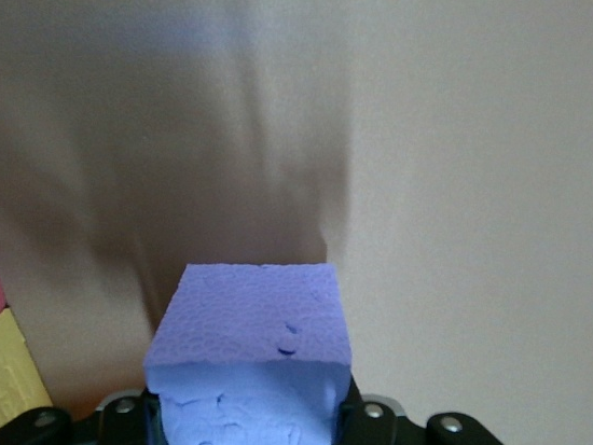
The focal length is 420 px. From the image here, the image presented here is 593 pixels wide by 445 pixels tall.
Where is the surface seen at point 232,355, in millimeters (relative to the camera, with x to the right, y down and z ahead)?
(-17, 36, 112)

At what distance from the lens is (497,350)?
21.0 cm

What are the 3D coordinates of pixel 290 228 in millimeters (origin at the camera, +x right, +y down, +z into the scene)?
(-2, 3, 166)

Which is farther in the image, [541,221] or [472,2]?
[541,221]

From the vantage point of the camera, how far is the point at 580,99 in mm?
167

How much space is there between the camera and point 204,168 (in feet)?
0.496

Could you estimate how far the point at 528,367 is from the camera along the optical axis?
8.61 inches

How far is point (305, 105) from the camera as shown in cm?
14.9

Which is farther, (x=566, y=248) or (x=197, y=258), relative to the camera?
(x=566, y=248)

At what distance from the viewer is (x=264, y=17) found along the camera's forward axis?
0.448ft

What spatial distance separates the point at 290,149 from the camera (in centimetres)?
15.4

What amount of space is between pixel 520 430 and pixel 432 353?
0.285 feet

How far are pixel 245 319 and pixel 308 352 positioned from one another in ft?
0.080

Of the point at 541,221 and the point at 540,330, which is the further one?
the point at 540,330

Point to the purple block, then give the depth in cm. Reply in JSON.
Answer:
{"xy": [254, 320], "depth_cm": 12.7}

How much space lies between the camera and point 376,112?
15.5 centimetres

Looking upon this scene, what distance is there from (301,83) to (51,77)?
82 millimetres

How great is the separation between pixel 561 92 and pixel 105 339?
0.208 metres
